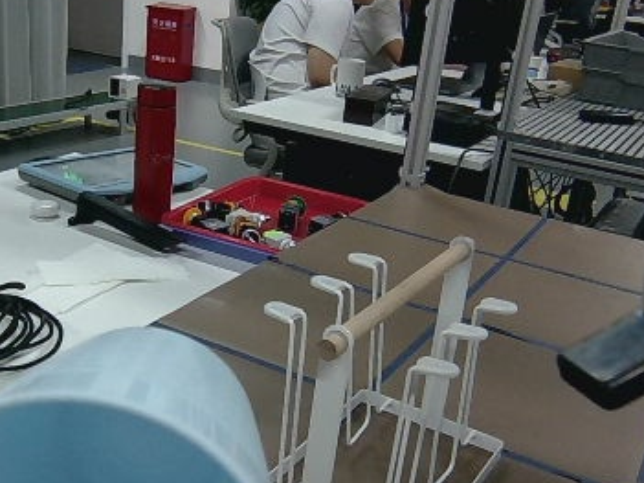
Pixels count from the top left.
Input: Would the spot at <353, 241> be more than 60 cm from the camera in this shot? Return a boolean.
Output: true
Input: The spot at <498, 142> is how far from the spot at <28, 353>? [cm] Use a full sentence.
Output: As the crow flies, the spot at <28, 353> to the spot at <498, 142> is 132 cm.
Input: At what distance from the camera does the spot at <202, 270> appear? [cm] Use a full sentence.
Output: The distance from the camera to the spot at <202, 270> is 122 cm.
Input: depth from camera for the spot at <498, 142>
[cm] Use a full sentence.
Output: Looking through the camera, the spot at <498, 142> is about 198 cm away.
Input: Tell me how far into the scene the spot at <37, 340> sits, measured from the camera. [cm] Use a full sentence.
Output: The distance between the lens and the spot at <37, 340> is 96 cm.
